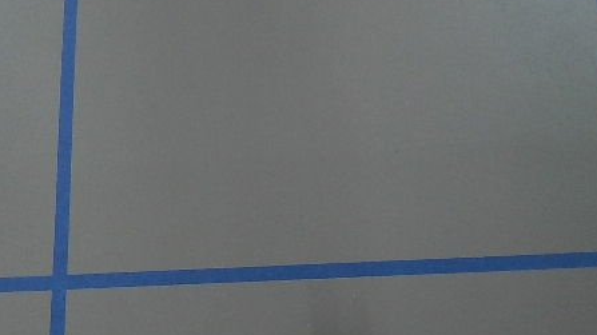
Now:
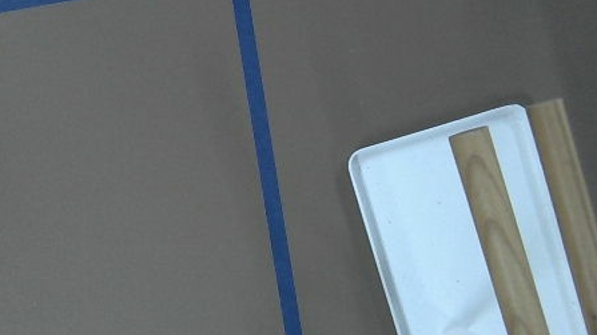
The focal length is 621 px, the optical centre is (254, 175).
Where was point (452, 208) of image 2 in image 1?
out of view
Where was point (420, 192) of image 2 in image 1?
out of view
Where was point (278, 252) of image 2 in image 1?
out of view
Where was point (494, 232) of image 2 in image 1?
out of view
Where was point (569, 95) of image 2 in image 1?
out of view
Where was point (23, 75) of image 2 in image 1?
out of view
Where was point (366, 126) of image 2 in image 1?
out of view
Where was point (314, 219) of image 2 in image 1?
out of view
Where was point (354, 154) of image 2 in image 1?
out of view
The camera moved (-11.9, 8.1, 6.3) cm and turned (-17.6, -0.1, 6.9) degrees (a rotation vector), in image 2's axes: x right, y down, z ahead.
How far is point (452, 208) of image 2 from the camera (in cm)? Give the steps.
Same point in image 1: out of view, so can't triangulate
Depth ≈ 36.2 cm
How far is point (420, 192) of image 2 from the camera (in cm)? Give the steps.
Same point in image 1: out of view, so can't triangulate
Depth ≈ 36.2 cm
